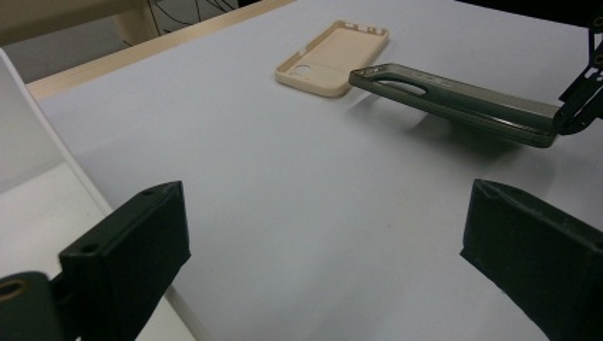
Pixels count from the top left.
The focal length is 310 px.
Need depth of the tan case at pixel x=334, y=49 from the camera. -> It's roughly 39.2 cm from the lens.
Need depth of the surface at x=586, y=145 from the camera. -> It's roughly 27.0 cm from the lens.
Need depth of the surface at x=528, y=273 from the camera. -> It's roughly 7.3 cm from the lens.
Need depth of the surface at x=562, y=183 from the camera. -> It's roughly 24.0 cm from the lens.
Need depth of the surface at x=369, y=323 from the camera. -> It's roughly 17.0 cm from the lens.
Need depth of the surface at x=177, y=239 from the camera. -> It's roughly 8.6 cm from the lens.
